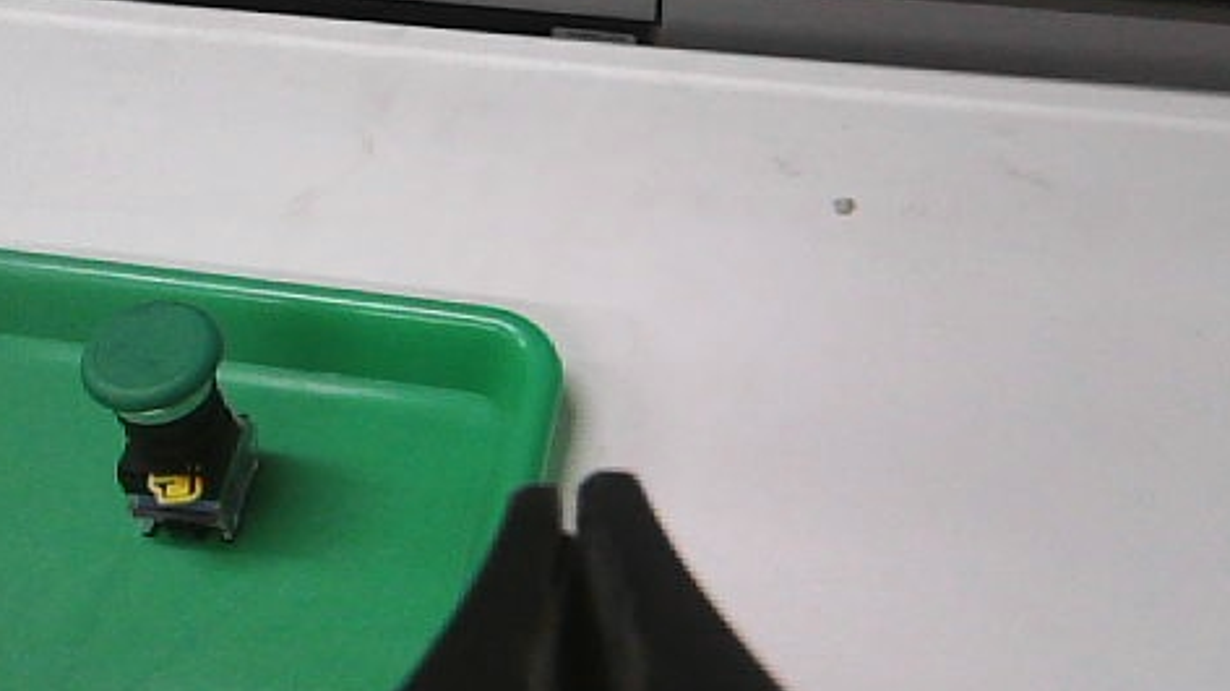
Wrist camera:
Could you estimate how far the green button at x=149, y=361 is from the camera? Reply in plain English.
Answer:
It's about 36.0 cm away.
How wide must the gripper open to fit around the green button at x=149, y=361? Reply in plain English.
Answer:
Looks like 3.6 cm.
